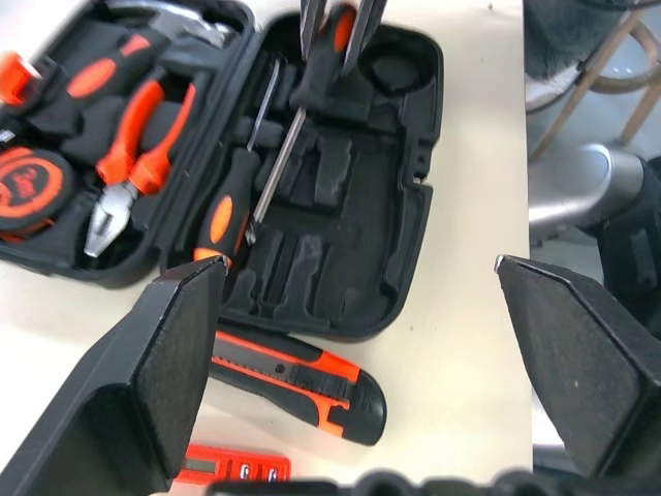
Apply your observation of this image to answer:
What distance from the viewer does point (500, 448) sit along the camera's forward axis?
22.2cm

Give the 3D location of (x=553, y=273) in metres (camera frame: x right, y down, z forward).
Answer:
(0.044, 0.005, 0.081)

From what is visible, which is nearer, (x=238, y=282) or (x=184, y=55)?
(x=238, y=282)

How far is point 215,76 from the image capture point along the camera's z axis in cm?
28.7

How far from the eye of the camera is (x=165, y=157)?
0.26m

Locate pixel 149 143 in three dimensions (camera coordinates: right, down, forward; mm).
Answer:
(-121, -71, 270)

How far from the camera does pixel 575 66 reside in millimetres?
1044

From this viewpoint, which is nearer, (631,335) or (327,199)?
(631,335)

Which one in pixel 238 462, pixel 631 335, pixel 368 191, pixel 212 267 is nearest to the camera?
pixel 631 335

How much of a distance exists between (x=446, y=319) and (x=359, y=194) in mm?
98

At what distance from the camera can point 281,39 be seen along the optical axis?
0.30 metres

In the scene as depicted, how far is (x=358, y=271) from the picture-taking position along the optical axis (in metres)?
0.25

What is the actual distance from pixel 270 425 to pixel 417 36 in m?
0.28

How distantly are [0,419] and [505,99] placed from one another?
1.308 ft

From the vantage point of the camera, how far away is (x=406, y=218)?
0.25 metres

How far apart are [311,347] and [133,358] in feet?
0.57

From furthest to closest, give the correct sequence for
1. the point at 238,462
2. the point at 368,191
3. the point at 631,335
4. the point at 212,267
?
the point at 368,191, the point at 238,462, the point at 212,267, the point at 631,335

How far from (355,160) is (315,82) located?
0.189 feet

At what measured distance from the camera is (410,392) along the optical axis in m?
0.23

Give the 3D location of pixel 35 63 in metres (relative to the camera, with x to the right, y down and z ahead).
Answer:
(-0.205, -0.129, 0.279)

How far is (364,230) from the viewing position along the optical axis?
10.34 inches

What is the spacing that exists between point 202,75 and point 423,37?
16.0 centimetres

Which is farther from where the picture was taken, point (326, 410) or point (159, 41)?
point (159, 41)
